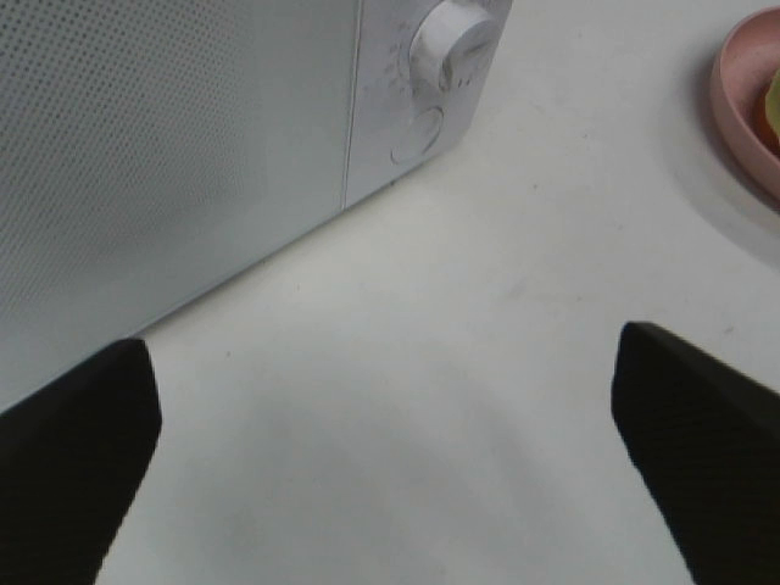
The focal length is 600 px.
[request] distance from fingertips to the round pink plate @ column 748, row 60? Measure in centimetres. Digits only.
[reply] 40.6
